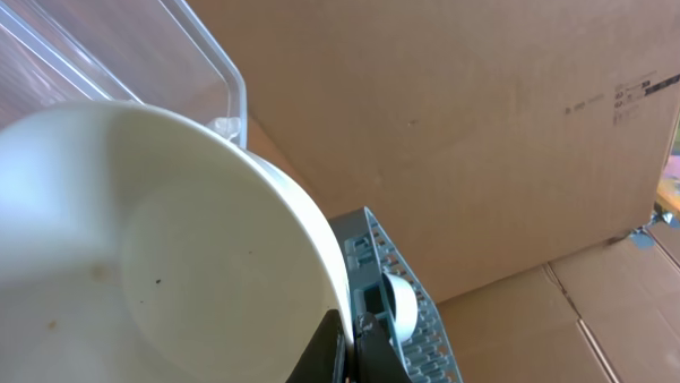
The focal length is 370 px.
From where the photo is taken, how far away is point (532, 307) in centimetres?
113.7

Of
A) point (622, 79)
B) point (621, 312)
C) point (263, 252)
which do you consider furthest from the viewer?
point (621, 312)

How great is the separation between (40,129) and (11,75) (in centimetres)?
21.5

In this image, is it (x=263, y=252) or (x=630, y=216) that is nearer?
(x=263, y=252)

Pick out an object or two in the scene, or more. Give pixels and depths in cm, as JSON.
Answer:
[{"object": "bowl", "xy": [156, 241], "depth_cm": 13.7}]

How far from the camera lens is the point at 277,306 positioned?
0.427 ft

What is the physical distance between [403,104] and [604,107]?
0.434 m

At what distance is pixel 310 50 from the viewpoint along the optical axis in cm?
58.2

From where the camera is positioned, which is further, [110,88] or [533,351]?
[533,351]

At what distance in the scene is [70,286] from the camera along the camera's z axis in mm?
133

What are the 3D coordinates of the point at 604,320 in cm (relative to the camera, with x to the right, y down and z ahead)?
(76.9, 37.3, 103.2)

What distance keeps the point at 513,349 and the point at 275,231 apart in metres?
1.215

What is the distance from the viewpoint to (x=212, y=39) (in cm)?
34.6

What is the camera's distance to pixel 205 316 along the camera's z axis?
139mm

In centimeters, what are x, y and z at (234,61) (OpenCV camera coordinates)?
(-16.3, -20.1, 57.7)

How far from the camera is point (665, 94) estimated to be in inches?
29.03

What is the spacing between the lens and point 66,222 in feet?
0.422

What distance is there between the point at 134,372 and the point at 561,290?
1280mm
